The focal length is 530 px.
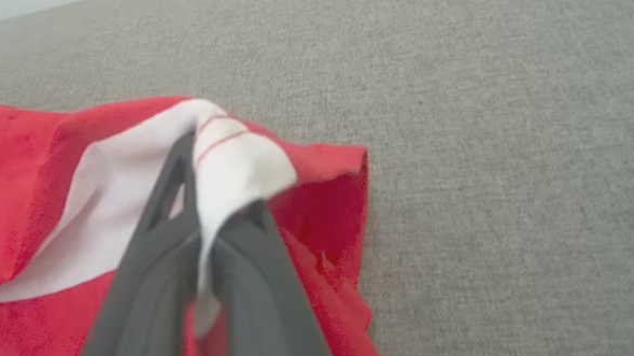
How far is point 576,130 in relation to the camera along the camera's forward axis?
0.622ft

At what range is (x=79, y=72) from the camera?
0.927 ft

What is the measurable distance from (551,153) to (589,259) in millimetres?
40

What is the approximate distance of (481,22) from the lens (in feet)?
0.79

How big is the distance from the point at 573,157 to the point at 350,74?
3.58 inches

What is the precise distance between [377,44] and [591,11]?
3.46 inches

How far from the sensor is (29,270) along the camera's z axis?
14.9 cm

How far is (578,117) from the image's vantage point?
0.19 m

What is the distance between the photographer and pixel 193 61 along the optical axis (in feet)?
0.87

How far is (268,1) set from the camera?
30.0 cm

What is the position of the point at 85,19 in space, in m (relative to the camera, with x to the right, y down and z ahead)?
(-0.162, -0.112, 0.343)

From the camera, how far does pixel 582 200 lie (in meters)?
0.17

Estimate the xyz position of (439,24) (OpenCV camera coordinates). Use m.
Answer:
(0.056, -0.071, 0.247)

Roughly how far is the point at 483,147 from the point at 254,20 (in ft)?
0.49

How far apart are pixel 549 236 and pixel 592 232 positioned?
11 millimetres

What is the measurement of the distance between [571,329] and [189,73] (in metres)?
0.19

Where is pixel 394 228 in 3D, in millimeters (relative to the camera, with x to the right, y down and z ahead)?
(24, 16, 175)

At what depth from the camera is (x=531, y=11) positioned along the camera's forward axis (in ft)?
0.79
